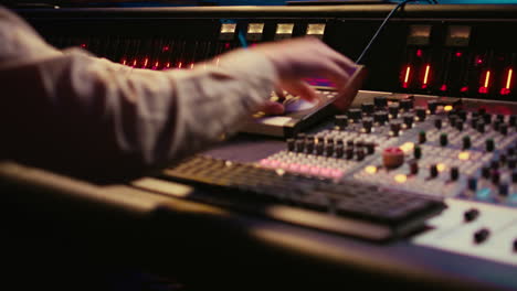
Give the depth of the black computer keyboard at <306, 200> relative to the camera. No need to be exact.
117 centimetres

